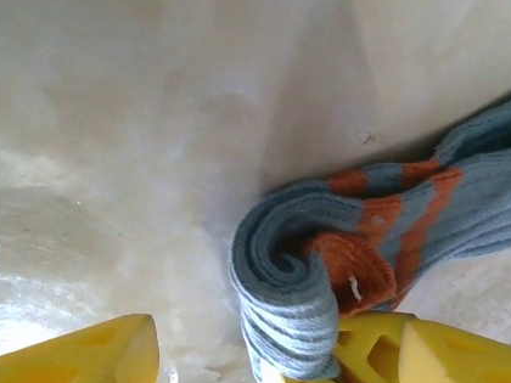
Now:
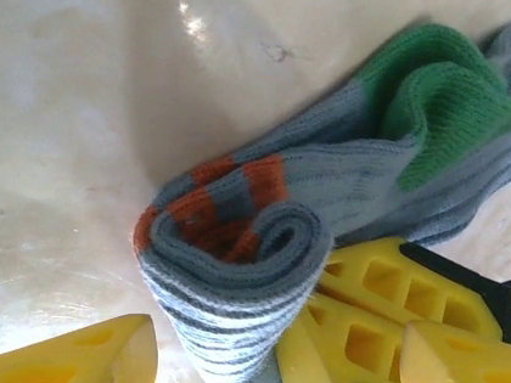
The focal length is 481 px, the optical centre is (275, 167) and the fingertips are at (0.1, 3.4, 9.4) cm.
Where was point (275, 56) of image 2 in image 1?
[362, 139]
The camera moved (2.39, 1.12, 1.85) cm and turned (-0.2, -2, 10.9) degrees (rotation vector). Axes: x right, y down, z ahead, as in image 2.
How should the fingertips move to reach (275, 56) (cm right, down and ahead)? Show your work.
In image 1: (362, 139)
Lens distortion: small
With the camera's turn undone = (362, 139) rotated by (0.2, 2, -10.9) degrees = (372, 119)
Parallax in x = 372 − 275 = 97 px
Pixels from centre = 372 − 275 = 97 px
Depth = (focal length × move right − pixels from centre × move ahead) ÷ parallax = (481 × 2.39 − 97 × 1.85) ÷ 97 = (1149.59 − 179.45) ÷ 97 = 970.14 ÷ 97 = 10.0 cm
Right of the camera = (x − centre x) × depth ÷ focal length = (275 − 275) × 10.0 ÷ 481 = 0.0 cm
Down from the camera = (y − centre y) × depth ÷ focal length = (56 − 167) × 10.0 ÷ 481 = -2.3 cm
Offset = (right, down, depth) − fingertips = (0.0, -2.3, 10.0) − (0.1, 3.4, 9.4) = (-0.1, -5.7, 0.6) cm
Between the fingers? no
